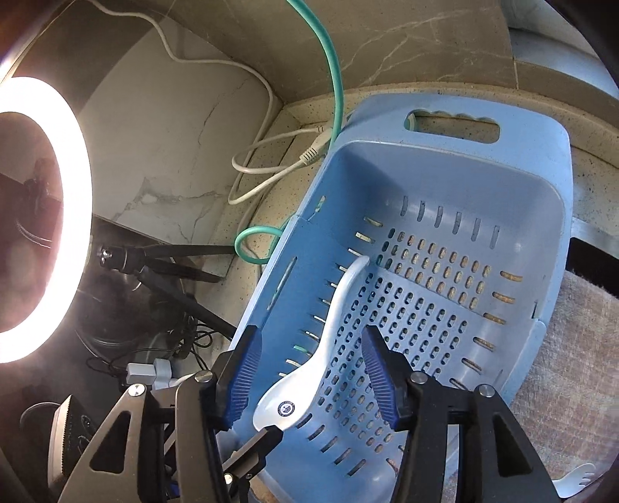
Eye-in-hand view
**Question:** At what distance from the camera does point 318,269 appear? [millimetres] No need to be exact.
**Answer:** 208

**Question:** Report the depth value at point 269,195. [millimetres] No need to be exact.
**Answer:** 356

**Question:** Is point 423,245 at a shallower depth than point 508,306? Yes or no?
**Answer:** no

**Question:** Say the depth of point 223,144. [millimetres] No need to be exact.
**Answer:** 299

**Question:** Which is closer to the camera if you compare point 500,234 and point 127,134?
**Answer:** point 500,234

